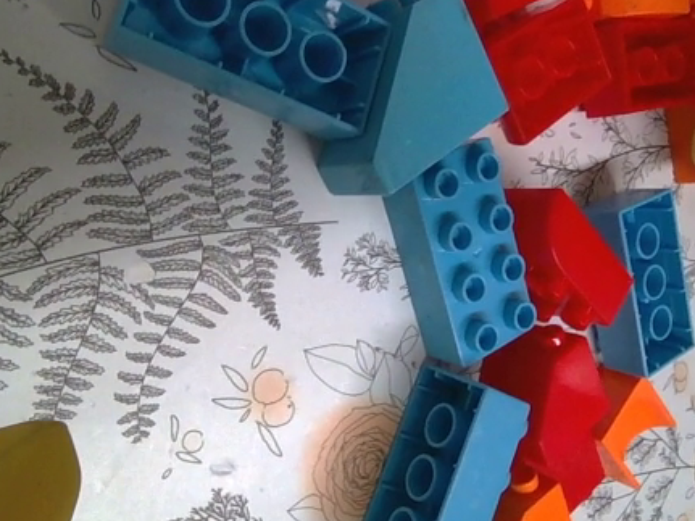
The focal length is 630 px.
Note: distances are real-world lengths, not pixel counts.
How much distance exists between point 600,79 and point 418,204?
3.23 inches

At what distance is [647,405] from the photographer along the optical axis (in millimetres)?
236

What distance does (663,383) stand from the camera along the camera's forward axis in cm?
26.9

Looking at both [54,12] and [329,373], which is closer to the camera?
[54,12]

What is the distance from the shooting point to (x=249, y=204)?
0.17m

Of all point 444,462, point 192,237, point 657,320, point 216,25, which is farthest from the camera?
point 657,320

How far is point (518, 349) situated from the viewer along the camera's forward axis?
201 millimetres

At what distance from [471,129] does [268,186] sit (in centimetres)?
5.8

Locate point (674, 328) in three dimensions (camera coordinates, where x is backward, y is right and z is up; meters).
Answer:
(-0.239, 0.127, -0.026)

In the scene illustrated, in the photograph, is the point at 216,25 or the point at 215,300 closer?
the point at 216,25

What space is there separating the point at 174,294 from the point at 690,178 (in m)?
0.22

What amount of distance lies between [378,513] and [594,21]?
0.593 feet

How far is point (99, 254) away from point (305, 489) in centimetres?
9.0

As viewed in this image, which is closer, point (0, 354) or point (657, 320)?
point (0, 354)

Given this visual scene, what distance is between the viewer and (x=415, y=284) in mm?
195

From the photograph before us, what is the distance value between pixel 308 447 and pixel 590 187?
5.65 inches

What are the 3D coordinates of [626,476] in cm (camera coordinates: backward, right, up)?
(-23.4, 10.4, -8.0)

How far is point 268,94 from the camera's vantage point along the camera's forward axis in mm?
149

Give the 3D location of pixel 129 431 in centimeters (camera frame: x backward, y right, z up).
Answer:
(-16.3, -5.5, -4.3)

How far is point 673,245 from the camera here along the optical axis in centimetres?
22.9

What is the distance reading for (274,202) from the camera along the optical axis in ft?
0.58

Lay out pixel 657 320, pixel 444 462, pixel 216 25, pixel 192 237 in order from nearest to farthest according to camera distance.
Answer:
pixel 216 25, pixel 192 237, pixel 444 462, pixel 657 320

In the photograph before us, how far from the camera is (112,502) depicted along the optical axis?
0.16 m
